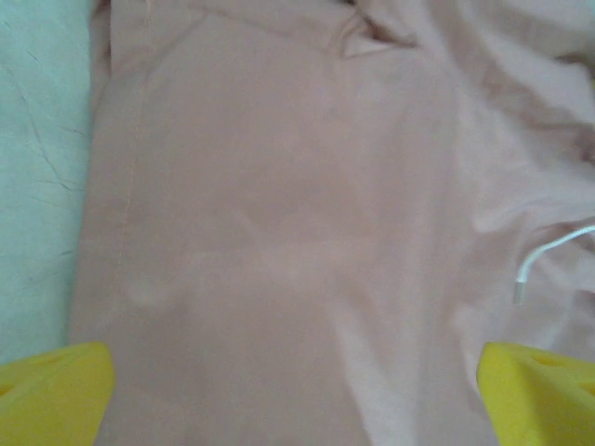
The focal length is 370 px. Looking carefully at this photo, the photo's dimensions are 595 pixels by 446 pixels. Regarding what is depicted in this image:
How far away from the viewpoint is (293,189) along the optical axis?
0.220 m

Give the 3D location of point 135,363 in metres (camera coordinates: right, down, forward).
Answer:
(-0.072, 0.064, 0.166)

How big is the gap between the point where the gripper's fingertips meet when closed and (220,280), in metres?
0.105

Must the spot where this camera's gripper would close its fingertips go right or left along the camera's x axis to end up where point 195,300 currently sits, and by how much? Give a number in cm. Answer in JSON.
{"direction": "left", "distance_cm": 4.9}

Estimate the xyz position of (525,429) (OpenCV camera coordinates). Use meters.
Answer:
(0.049, 0.043, 0.076)

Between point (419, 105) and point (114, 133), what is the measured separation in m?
0.223

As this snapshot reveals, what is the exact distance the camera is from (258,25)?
22.2 centimetres

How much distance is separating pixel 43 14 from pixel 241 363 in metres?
0.192

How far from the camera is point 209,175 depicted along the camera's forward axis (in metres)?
0.195

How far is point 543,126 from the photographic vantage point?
1.248 ft

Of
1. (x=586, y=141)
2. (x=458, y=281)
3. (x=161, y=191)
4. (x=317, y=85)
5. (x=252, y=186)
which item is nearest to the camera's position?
(x=161, y=191)

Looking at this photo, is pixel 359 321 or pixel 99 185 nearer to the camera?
pixel 99 185

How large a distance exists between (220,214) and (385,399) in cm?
15.8

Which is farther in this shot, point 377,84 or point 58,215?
point 377,84

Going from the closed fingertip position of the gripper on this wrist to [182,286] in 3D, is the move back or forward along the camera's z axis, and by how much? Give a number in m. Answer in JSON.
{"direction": "forward", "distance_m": 0.088}

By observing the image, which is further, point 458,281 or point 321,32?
point 458,281

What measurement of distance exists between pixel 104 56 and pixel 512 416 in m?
0.211

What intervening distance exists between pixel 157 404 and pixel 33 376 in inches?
4.38

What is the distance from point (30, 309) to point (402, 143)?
0.245 metres

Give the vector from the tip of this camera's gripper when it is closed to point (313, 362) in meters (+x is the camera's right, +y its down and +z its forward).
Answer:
(0.012, 0.045, 0.118)

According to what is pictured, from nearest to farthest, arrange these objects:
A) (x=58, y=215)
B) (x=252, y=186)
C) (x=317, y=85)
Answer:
(x=58, y=215) < (x=252, y=186) < (x=317, y=85)

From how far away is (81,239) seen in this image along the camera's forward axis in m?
0.162

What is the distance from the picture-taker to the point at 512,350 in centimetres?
8.2

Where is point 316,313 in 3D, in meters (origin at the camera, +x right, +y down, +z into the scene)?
(0.014, 0.053, 0.216)

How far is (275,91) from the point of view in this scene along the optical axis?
0.728 ft

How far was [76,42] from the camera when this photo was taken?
0.171m

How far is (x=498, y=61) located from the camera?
35.4 centimetres
